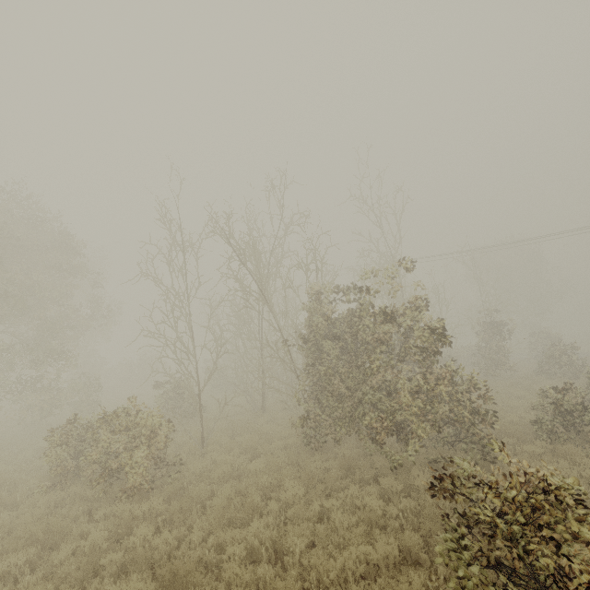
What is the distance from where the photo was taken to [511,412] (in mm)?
13805

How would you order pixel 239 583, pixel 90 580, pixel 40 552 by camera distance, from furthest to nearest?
pixel 40 552 → pixel 90 580 → pixel 239 583

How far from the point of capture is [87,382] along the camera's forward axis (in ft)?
62.6

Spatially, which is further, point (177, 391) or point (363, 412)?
point (177, 391)

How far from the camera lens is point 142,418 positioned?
368 inches

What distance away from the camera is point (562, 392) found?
996cm

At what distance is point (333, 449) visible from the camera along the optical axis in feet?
37.0

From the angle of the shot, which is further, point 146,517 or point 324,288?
point 324,288

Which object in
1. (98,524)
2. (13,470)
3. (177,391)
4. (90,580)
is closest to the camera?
(90,580)

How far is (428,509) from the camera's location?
6711 millimetres

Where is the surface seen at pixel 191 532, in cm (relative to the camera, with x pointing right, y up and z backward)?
(-256, -587, -729)

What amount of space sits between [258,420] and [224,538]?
869 centimetres

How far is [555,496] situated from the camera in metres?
3.79

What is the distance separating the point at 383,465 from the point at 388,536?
266 cm

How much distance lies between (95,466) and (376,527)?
26.2 ft

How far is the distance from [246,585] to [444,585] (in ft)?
11.1

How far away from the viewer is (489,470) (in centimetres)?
874

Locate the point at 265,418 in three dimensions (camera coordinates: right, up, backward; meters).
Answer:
(-1.53, -6.49, -15.56)

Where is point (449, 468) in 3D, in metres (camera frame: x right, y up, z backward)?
(4.68, -5.26, -8.94)

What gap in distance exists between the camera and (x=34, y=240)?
60.4ft

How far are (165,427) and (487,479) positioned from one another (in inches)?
392

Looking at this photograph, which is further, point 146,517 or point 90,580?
point 146,517
